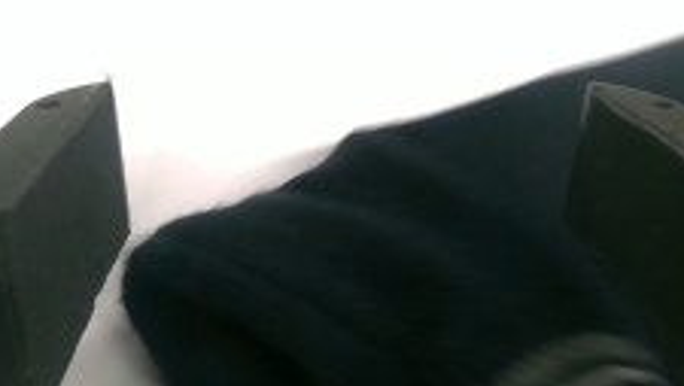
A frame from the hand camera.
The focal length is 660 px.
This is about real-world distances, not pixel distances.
What distance is there between pixel (281, 71) and pixel (190, 144)? Answer in a sentence.
The distance of pixel (281, 71) from pixel (190, 144) is about 0.033 metres.

How far is pixel (281, 71) from where the picture was taken? Answer in a sentence.
Pixel (281, 71) has a depth from the camera of 0.165 metres.

depth from camera for pixel (123, 314)
Answer in a sentence.
The camera's distance to pixel (123, 314) comes out to 0.119 metres.

How far is pixel (311, 31) from me, looking through this camera? Answer in a sentence.
From where the picture was taken, pixel (311, 31) is about 0.175 metres away.

What's the range from the camera to pixel (190, 144)? Answer in a sentence.
From the look of it, pixel (190, 144) is 0.146 metres from the camera.

Tell me the distance from the camera to pixel (220, 34). Answer in a sentence.
The distance between the lens and pixel (220, 34) is 0.164 metres.

camera to pixel (262, 162) distance pls
Answer in a sentence.
The scene depth at pixel (262, 162) is 0.148 metres.

So how far away from us is pixel (293, 89) in this picture? Answer in a sentence.
Pixel (293, 89) appears at a camera distance of 0.163 metres.

